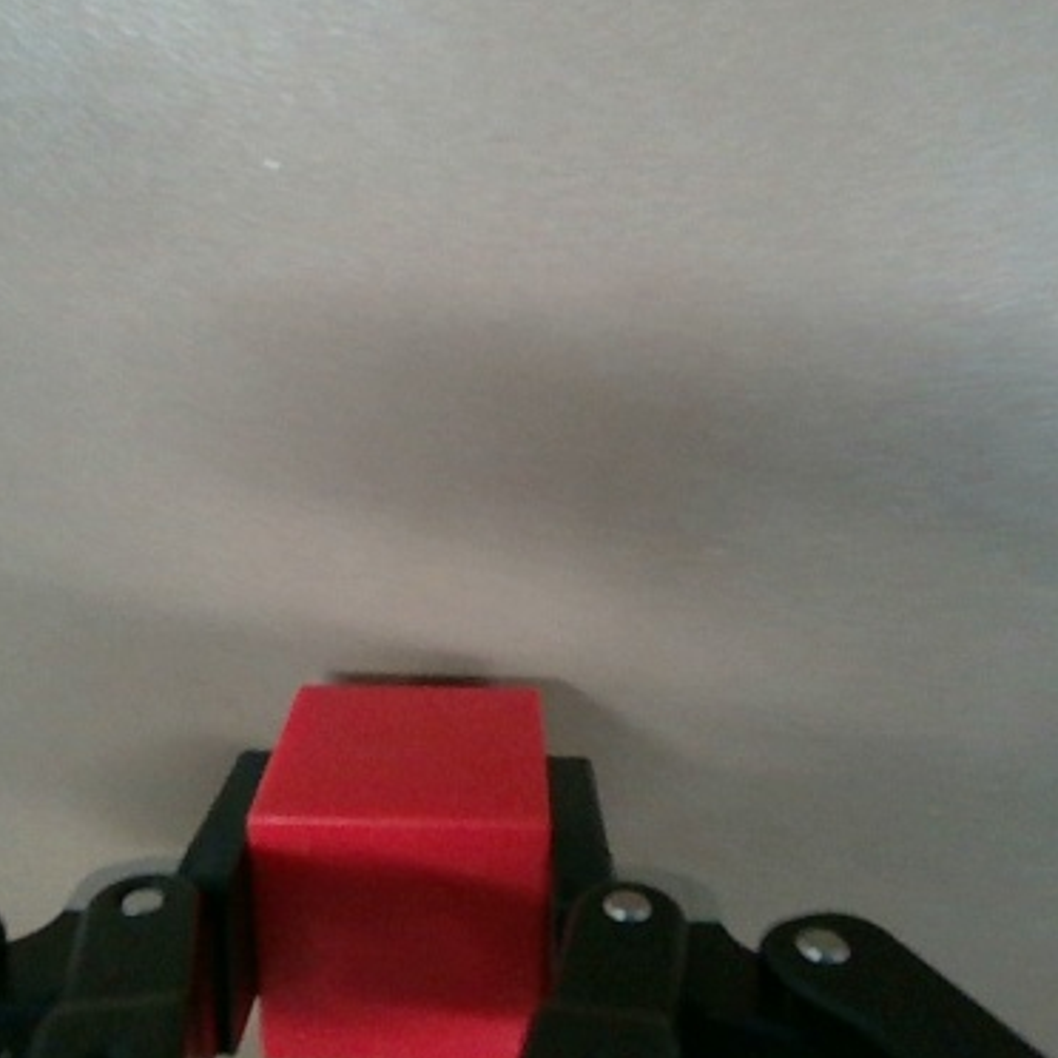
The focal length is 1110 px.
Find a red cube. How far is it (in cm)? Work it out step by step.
Pixel: (399, 814)
Edges: (254, 877), (547, 877)
Apparent size = 547 − 254 = 293 px
Real size ≈ 3.3 cm
Depth = focal length × real size ÷ apparent size = 1110 × 3.3 ÷ 293 = 12.5 cm
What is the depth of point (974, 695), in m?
0.156
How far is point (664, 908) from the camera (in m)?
0.117
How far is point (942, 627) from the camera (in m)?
0.154
